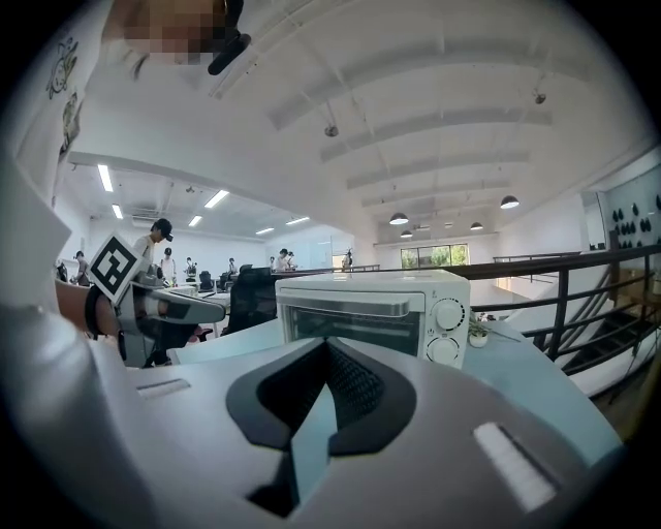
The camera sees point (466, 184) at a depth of 355 cm.
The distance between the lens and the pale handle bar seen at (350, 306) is 25 cm.
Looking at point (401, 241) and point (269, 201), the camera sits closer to point (269, 201).
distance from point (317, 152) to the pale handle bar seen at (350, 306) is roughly 382 cm
